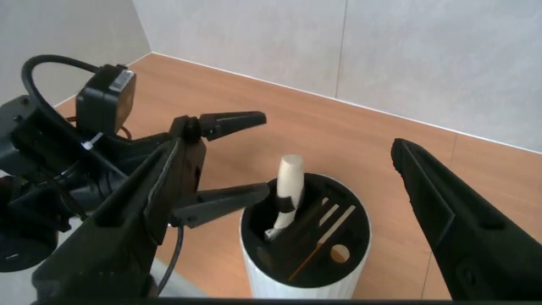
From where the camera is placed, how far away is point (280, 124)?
0.78 meters

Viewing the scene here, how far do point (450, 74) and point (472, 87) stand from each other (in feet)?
0.17

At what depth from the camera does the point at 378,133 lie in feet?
2.37

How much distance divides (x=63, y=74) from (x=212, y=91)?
46.4cm

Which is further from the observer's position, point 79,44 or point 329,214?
point 79,44

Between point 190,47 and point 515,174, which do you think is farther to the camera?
point 190,47

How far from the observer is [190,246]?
522 millimetres

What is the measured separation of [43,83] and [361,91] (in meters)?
0.92

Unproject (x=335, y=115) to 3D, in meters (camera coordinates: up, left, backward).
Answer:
(0.103, -0.190, -0.786)

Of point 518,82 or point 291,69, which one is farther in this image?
point 291,69

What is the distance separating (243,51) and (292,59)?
17.6 centimetres

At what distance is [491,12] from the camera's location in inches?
19.26

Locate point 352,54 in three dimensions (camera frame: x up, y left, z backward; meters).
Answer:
(0.239, -0.206, -0.677)

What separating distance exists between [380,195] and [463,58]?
0.33 metres

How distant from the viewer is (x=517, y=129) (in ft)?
1.93

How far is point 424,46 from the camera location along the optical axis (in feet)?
1.91

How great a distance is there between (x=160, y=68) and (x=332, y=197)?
3.035 ft

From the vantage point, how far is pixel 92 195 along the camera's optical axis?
0.27 m

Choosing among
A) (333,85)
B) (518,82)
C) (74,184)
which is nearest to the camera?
(74,184)

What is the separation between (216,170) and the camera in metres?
0.67

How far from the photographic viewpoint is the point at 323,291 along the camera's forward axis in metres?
0.28

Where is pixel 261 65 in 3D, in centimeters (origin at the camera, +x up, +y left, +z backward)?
(26.9, 2.4, -86.2)

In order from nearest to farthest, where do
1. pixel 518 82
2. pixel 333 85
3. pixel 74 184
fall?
pixel 74 184 < pixel 518 82 < pixel 333 85
